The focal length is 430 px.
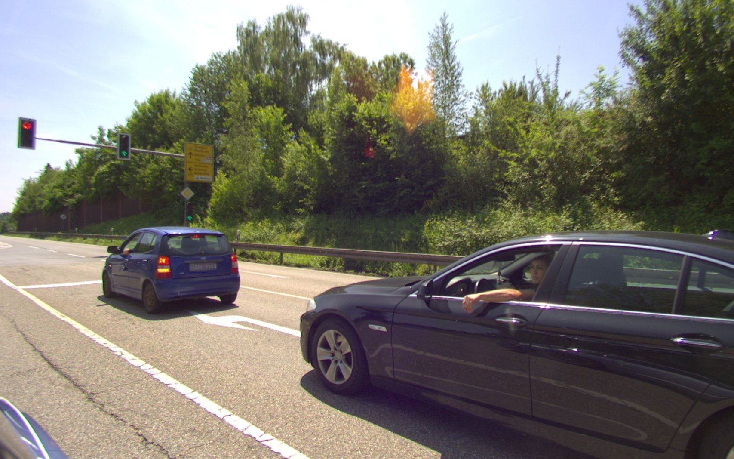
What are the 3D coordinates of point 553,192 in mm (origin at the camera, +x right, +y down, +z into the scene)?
(6392, -1229, 14551)

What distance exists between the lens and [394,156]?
18.5m

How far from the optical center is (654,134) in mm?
11899

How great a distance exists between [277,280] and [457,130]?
32.0 ft

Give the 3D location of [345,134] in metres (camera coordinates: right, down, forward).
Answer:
(-0.99, -4.40, 20.22)

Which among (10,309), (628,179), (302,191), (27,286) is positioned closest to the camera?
(10,309)

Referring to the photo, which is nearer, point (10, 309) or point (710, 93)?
point (10, 309)

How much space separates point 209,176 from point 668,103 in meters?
23.3

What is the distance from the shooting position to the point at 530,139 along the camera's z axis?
17663 millimetres

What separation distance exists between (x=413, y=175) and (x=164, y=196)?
85.8 feet

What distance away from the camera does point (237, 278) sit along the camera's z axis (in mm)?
8033

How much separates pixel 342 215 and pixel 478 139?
24.8 ft

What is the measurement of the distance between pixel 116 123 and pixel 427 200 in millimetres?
46526

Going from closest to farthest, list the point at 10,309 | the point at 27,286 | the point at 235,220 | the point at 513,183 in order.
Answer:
the point at 10,309
the point at 27,286
the point at 513,183
the point at 235,220

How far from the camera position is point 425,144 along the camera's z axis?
18914mm

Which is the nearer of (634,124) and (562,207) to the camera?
(634,124)

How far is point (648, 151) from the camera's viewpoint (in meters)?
12.2

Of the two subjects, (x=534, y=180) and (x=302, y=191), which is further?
(x=302, y=191)

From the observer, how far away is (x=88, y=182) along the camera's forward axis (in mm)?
50859

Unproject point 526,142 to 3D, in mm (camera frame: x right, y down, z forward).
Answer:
(5999, -3199, 15989)

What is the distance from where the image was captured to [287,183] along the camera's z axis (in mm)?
25277

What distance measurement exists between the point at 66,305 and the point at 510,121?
16.6m

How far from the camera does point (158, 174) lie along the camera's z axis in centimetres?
3740
